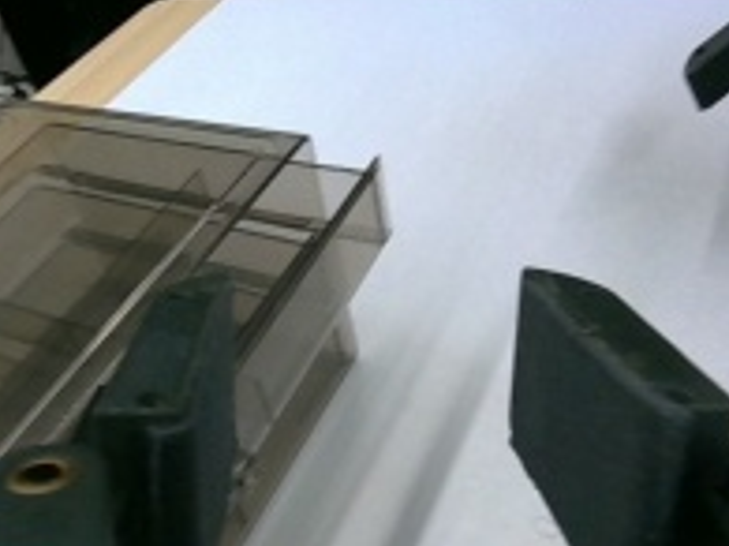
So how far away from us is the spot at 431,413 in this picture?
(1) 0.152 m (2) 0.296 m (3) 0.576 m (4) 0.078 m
(2) 0.296 m
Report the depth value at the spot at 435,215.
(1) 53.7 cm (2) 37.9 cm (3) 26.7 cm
(2) 37.9 cm
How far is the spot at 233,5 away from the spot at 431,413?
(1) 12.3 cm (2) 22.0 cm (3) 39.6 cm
(3) 39.6 cm
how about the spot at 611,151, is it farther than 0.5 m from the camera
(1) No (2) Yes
(1) No
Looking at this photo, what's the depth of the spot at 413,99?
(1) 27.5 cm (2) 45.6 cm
(2) 45.6 cm
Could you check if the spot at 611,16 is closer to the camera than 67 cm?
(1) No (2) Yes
(2) Yes
